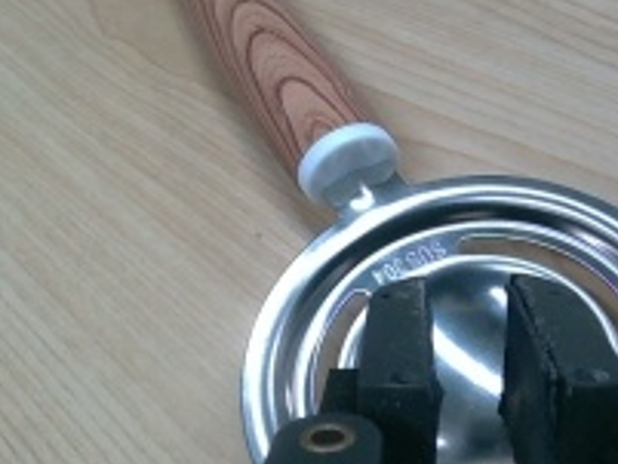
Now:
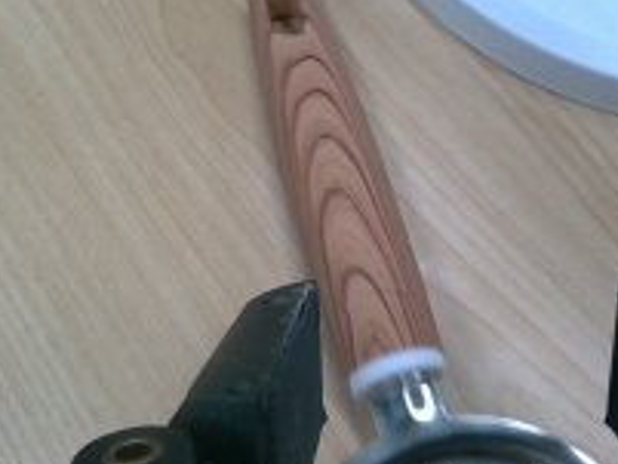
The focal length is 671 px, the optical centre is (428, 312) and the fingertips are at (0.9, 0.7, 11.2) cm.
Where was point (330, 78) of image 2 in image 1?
out of view
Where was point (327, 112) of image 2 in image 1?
out of view
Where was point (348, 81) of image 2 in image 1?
out of view
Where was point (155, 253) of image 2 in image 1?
[113, 190]
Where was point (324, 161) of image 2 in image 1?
[243, 17]
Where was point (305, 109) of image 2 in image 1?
out of view
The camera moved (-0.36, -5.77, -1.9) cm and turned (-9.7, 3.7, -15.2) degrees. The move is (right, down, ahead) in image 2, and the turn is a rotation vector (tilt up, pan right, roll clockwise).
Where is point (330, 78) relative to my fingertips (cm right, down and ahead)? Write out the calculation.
In image 1: out of view, so can't triangulate
Estimated depth ≈ 16.2 cm
Right of the camera = (x - centre x) * depth / focal length = (330 - 428) * 16.2 / 671 = -2.4 cm
Down from the camera = (y - centre y) * depth / focal length = (78 - 312) * 16.2 / 671 = -5.6 cm
Offset = (right, down, depth) - fingertips = (-2.4, -5.6, 16.2) - (0.9, 0.7, 11.2) = (-3.3, -6.3, 5.0) cm
If I closed now, would that point be between the fingertips? no
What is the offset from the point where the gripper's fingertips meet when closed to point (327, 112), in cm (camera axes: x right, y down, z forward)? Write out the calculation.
In image 1: out of view, so can't triangulate
Estimated depth ≈ 15.8 cm
Right of the camera = (x - centre x) * depth / focal length = (327 - 428) * 15.8 / 671 = -2.4 cm
Down from the camera = (y - centre y) * depth / focal length = (112 - 312) * 15.8 / 671 = -4.7 cm
Offset = (right, down, depth) - fingertips = (-2.4, -4.7, 15.8) - (0.9, 0.7, 11.2) = (-3.3, -5.4, 4.6) cm
If I closed now, would that point be between the fingertips? no
